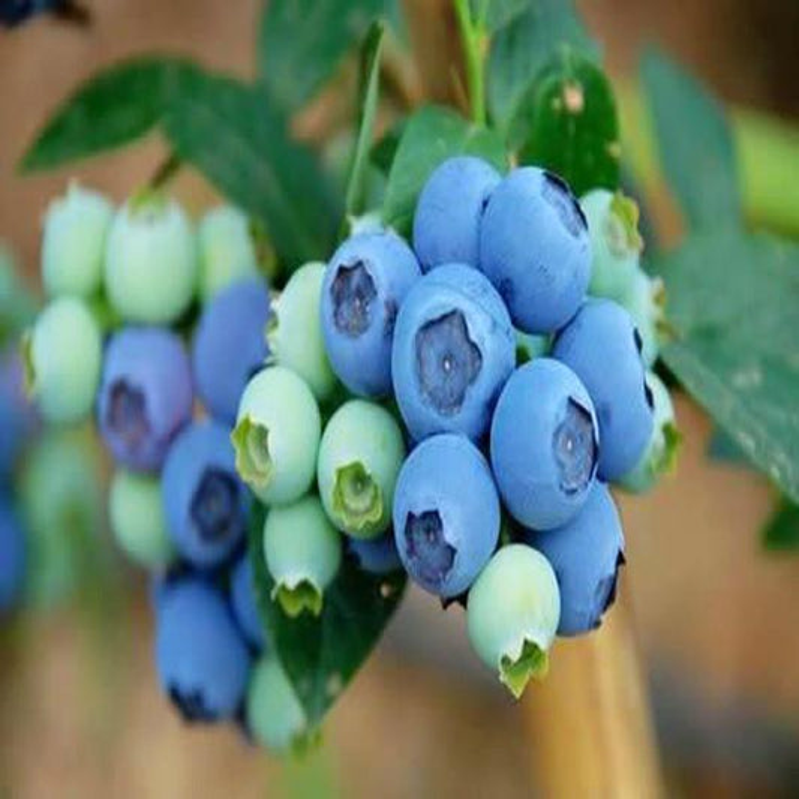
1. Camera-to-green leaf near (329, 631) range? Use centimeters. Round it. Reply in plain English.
Around 34 cm.
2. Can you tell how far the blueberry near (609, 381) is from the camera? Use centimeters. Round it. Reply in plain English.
I'd say 31 cm.
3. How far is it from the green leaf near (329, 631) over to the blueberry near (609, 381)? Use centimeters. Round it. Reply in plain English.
I get 5 cm.
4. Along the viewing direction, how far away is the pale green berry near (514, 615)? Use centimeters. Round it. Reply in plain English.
30 cm or so.
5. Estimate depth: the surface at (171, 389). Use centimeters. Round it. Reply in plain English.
I'd estimate 36 cm.
